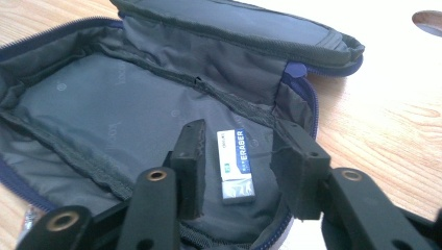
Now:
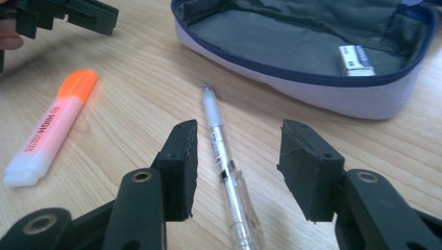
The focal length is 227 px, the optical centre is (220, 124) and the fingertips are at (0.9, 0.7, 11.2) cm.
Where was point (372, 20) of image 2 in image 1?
[259, 85]
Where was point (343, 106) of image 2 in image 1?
out of view
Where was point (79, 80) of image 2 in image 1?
out of view
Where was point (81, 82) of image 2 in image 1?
out of view
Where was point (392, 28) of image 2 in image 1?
[280, 99]
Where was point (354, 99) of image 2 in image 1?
out of view
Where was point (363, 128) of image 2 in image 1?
out of view
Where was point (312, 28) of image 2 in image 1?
[194, 86]
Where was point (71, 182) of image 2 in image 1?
out of view
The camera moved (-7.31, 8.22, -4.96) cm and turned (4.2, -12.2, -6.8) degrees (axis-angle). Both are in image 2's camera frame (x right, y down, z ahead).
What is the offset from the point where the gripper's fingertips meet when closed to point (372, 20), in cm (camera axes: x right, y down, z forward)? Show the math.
Match in image 1: (259, 85)
Lens distortion: small
With the camera's turn undone = (259, 85) rotated by (-4.2, 12.2, 6.8) degrees = (314, 108)
Parallax in y = 108 − 20 = 88 px
Pixels from centre = 108 − 124 = -16 px
Depth = (focal length × move down − pixels from centre × move ahead) ÷ parallax = (227 × 8.22 − (-16) × (-4.96)) ÷ 88 = (1865.94 − 79.36) ÷ 88 = 1786.58 ÷ 88 = 20.3 cm
Right of the camera = (x − centre x) × depth ÷ focal length = (372 − 220) × 20.3 ÷ 227 = 13.6 cm
Down from the camera = (y − centre y) × depth ÷ focal length = (20 − 124) × 20.3 ÷ 227 = -9.3 cm
From the fingertips = (right, down, depth) − fingertips = (13.6, -9.3, 20.3) − (0.9, 0.7, 11.2) = (12.7, -10.0, 9.1) cm
Between the fingers? no
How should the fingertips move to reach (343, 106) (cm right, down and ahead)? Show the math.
Match in image 1: out of view, so can't triangulate
Depth by eye ≈ 15.0 cm
Right of the camera = (x − centre x) × depth ÷ focal length = (343 − 220) × 15.0 ÷ 227 = 8.1 cm
Down from the camera = (y − centre y) × depth ÷ focal length = (106 − 124) × 15.0 ÷ 227 = -1.2 cm
From the fingertips = (right, down, depth) − fingertips = (8.1, -1.2, 15.0) − (0.9, 0.7, 11.2) = (7.2, -1.9, 3.8) cm
Between the fingers? no
